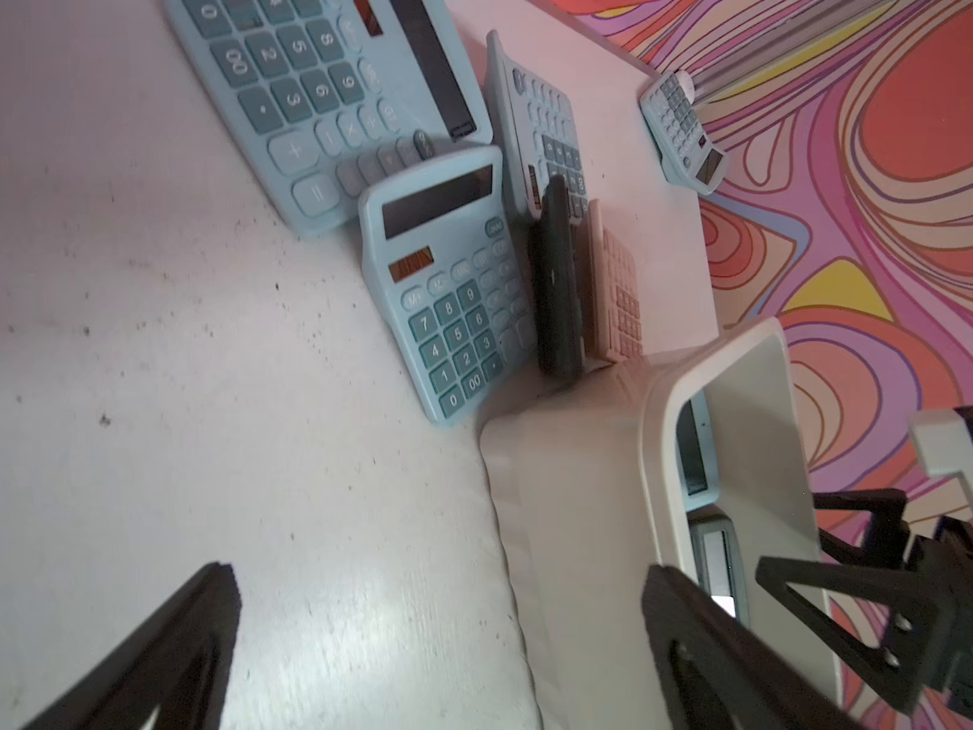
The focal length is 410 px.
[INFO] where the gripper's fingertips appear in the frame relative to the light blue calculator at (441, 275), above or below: below
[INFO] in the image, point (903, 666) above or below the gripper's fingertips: below
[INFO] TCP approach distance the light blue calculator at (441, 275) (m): 0.186
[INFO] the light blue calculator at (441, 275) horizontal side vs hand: left
